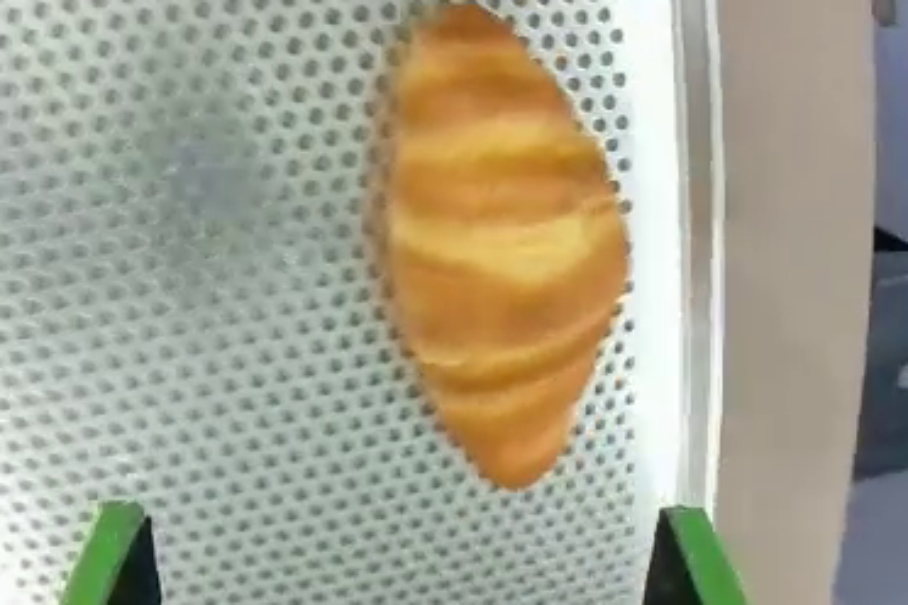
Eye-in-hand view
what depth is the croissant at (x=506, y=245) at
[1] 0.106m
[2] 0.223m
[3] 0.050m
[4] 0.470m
[2] 0.223m
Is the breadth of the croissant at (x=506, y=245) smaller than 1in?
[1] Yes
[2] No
[2] No
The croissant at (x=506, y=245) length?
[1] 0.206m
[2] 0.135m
[2] 0.135m
